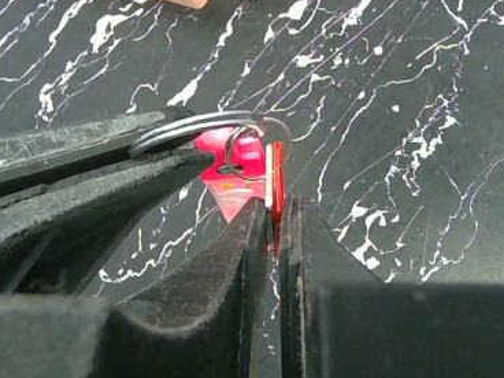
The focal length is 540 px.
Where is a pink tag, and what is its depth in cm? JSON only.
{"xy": [230, 191], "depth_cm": 14.4}
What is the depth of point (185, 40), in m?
0.449
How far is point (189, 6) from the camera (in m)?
0.460
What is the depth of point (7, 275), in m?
0.120
